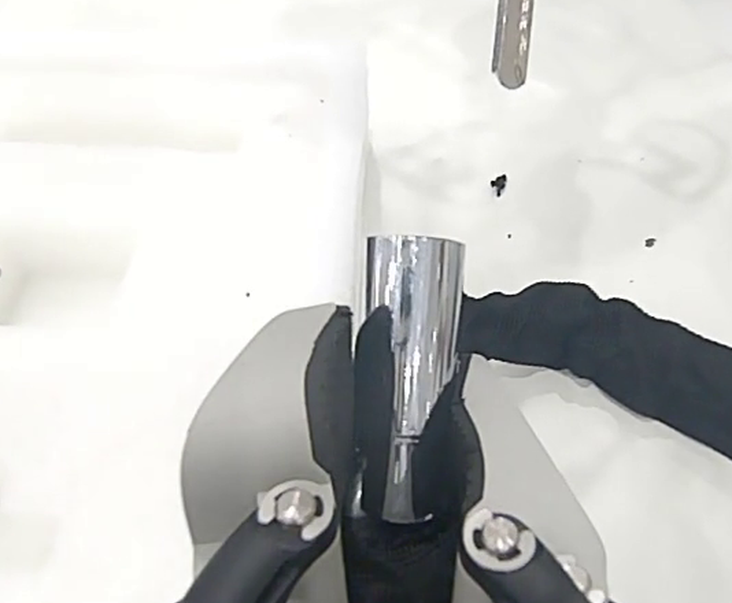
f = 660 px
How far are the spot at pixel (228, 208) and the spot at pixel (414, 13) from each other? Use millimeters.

263 millimeters

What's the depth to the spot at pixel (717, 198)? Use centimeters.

31.5 centimeters

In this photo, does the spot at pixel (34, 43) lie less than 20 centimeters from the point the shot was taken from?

No

